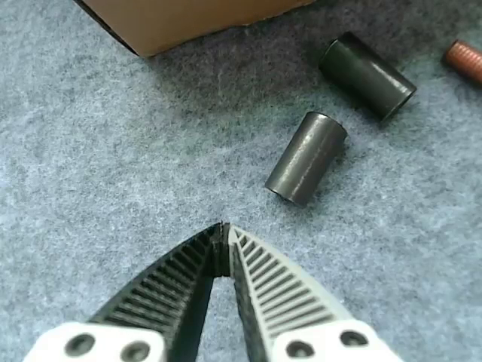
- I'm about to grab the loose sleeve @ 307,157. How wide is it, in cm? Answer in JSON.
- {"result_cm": 1.6}
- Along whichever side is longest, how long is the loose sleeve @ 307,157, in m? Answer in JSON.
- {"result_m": 0.033}
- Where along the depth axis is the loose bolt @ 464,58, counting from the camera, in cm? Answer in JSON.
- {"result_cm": 12.1}
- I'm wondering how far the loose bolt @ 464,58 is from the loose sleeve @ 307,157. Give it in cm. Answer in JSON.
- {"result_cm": 6.6}
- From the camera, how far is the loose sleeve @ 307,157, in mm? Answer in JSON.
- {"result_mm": 122}
